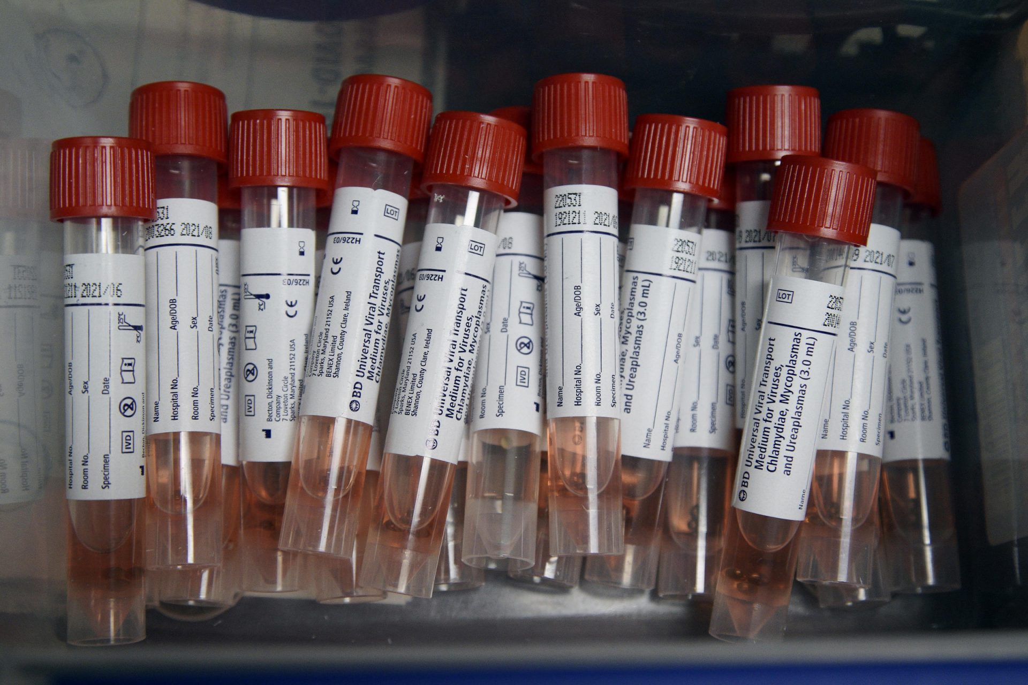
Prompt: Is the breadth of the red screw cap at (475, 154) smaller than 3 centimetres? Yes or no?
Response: Yes

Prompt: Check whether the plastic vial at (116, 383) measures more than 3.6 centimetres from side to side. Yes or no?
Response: No

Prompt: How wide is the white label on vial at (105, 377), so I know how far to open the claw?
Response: About 1.5 centimetres

